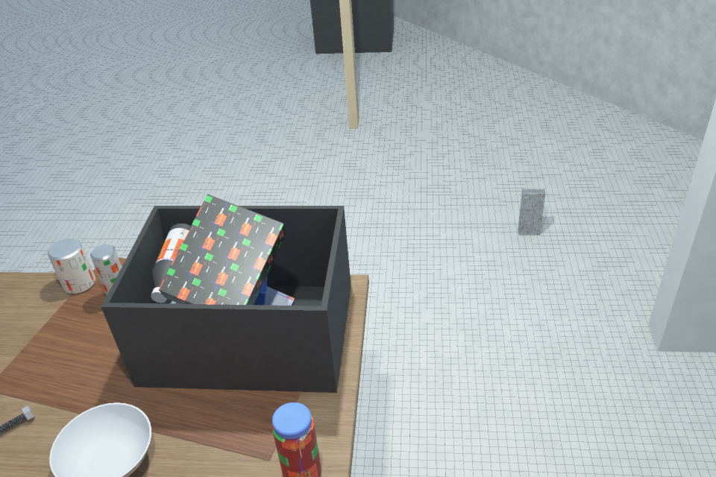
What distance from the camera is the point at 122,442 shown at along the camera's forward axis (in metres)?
1.227

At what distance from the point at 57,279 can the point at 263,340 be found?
0.668m

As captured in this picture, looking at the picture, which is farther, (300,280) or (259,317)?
(300,280)

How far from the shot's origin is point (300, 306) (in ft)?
3.814

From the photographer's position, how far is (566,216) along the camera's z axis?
9.400 feet

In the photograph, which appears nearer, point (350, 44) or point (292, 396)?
point (292, 396)

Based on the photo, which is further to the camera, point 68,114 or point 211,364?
point 68,114

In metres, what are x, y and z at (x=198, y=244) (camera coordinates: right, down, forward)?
(-0.294, 0.010, 1.255)

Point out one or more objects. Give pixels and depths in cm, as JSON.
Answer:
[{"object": "can", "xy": [71, 265], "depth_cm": 150.1}]

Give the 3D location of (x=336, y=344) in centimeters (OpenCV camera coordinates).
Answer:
(-4.0, 20.1, 128.3)

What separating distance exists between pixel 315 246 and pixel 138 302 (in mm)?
375

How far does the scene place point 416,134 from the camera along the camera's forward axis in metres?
3.462

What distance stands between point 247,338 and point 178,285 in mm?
159

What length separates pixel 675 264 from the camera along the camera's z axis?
6.933 ft

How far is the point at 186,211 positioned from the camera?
1.412m

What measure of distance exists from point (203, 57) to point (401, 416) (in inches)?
119.74

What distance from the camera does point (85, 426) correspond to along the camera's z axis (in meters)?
1.224

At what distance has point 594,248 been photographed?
269.5 centimetres
